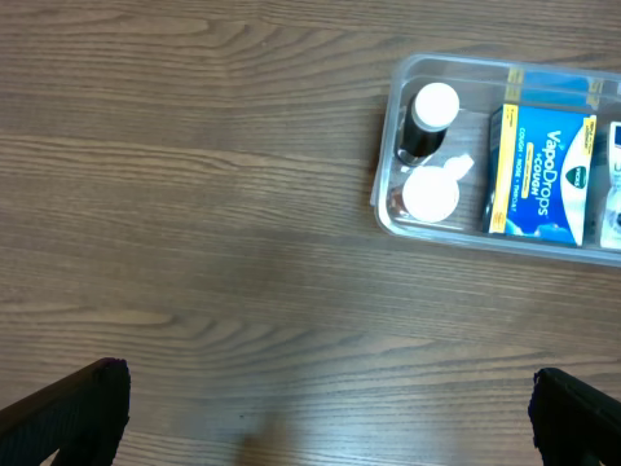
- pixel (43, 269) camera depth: 0.420 metres
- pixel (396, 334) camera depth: 0.400 metres
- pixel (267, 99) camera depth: 0.402 metres
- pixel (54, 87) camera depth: 0.415 metres
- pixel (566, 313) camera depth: 0.389 metres
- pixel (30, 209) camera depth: 0.420 metres
